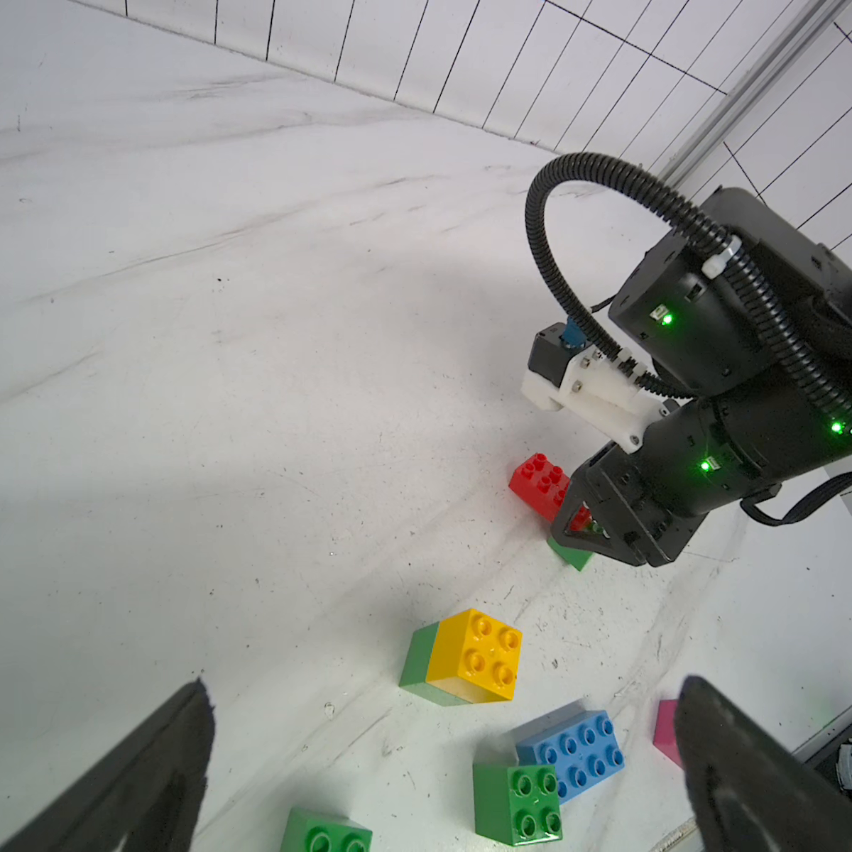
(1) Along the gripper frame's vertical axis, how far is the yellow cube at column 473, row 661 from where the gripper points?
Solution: down by 107 millimeters
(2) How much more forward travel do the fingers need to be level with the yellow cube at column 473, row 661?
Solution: 94 millimeters
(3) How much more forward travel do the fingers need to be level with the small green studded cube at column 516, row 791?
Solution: 79 millimeters
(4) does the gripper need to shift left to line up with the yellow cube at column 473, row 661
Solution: no
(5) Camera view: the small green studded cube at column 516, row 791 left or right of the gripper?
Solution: right
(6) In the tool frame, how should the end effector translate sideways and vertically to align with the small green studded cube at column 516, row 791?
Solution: right by 48 millimeters; down by 179 millimeters
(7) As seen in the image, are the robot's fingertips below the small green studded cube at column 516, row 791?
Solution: no
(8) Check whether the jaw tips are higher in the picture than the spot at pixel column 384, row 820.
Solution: yes
